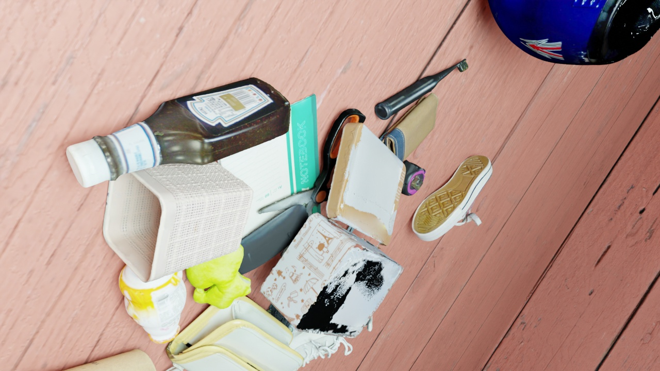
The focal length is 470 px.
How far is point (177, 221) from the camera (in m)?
0.422
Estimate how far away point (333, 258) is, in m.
0.588
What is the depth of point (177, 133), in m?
0.407
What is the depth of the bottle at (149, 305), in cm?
51.4
